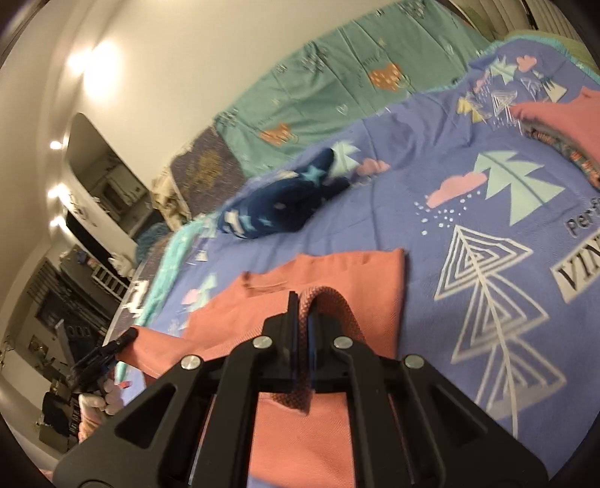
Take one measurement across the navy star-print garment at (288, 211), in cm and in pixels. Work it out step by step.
Real size ≈ 9.9 cm
Endpoints: (271, 182), (299, 229)
Size in pixels = √((299 - 271)² + (229 - 182)²) = 55 px
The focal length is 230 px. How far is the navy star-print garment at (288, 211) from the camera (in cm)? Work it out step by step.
Distance = focal length × real size / size in pixels = 230 × 9.9 / 55 = 41.4 cm
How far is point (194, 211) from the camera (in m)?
1.390
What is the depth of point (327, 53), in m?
0.790
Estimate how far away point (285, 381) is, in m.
0.066
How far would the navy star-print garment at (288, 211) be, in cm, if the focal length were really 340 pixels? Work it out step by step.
Distance = focal length × real size / size in pixels = 340 × 9.9 / 55 = 61.2 cm
